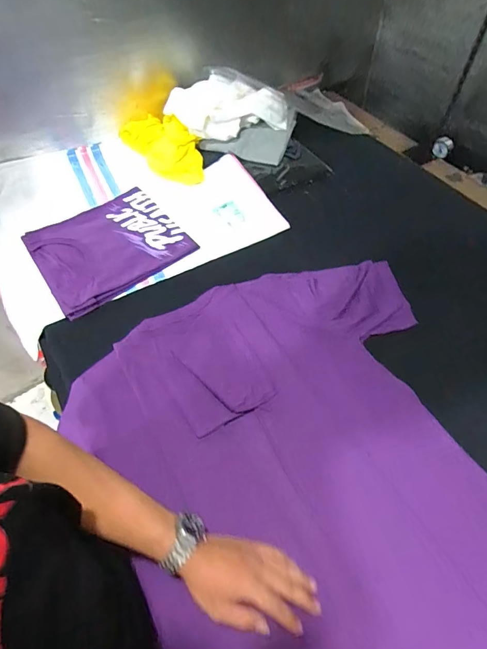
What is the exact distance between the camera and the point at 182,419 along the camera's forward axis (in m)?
0.642

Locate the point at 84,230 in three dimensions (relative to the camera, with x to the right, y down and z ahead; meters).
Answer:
(-0.380, -0.225, 0.868)

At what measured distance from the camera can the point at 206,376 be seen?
671 millimetres

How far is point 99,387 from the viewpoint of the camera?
0.675 m

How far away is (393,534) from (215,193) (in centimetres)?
78.9

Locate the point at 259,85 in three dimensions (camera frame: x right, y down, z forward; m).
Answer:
(0.040, -0.613, 0.926)

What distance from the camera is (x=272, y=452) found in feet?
2.020

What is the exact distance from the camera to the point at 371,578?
0.517 m

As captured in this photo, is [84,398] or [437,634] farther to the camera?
[84,398]

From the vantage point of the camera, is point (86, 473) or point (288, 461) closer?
point (86, 473)

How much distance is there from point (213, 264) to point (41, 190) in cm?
53.7

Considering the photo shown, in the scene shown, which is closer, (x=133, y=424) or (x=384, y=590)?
(x=384, y=590)

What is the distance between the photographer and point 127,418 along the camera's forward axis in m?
0.649

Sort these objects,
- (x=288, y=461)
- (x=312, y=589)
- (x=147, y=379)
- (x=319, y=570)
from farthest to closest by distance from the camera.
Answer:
(x=147, y=379), (x=288, y=461), (x=319, y=570), (x=312, y=589)

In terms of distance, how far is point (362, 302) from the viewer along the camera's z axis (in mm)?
742

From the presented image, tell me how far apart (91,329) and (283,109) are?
2.479 feet

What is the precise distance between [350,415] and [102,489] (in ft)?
1.311

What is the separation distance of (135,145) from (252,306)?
675mm

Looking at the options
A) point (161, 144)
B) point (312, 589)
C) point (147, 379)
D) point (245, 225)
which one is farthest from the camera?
point (161, 144)

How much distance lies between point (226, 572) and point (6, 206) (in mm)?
997

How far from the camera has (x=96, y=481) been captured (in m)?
0.431

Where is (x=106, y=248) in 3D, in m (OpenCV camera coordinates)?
(-0.309, -0.172, 0.818)

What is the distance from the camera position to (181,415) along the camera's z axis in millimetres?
644
